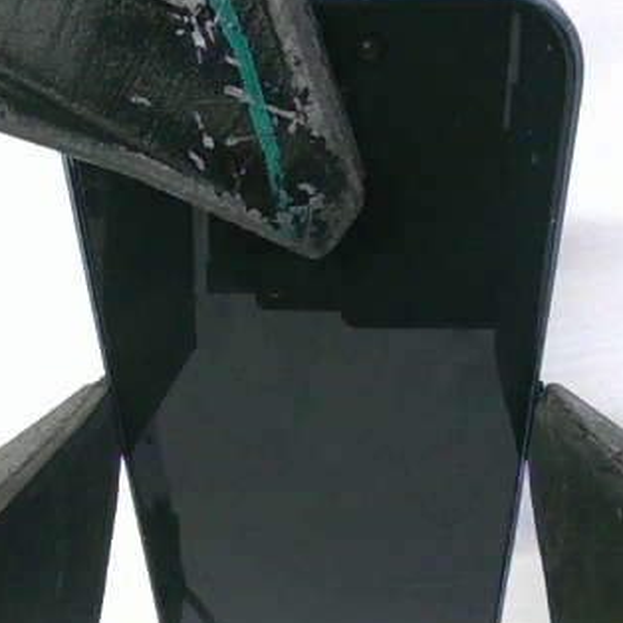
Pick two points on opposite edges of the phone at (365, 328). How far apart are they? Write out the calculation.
True size ~ 6.9 cm
Endpoints: (100, 328), (544, 328)
Size in the image = 544 - 100 = 444 px
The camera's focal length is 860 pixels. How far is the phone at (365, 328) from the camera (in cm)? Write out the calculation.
Distance = focal length * true size / size in the image = 860 * 6.9 / 444 = 13.4 cm
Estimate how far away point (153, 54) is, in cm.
10.4
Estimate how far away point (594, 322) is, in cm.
22.3
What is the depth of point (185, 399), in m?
0.140
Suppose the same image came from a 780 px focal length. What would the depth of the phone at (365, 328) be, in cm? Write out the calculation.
Distance = focal length * true size / size in the image = 780 * 6.9 / 444 = 12.1 cm
